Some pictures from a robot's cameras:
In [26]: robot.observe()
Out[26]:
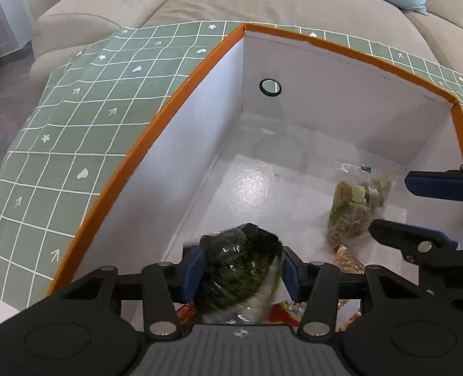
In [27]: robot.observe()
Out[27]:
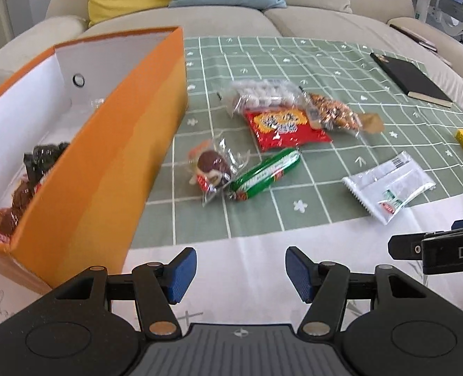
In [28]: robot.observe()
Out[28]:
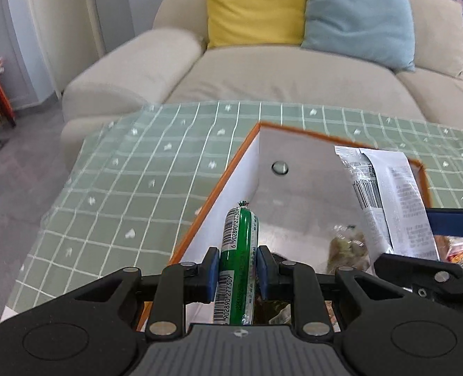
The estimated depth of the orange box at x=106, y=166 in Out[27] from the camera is 6.5 in.
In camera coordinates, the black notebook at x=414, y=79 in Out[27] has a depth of 17.7 in.
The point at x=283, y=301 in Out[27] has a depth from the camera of 7.1 in.
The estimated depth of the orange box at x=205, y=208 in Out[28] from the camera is 8.7 in.
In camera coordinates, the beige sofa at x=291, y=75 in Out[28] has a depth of 25.7 in.
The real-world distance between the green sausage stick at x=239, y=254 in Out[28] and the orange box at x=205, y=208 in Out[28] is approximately 3.4 in.
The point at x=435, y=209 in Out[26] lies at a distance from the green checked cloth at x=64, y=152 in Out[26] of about 15.8 in.
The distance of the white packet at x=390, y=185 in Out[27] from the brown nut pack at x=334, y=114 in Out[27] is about 4.4 in.
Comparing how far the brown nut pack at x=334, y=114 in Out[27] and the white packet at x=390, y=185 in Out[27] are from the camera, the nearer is the white packet.
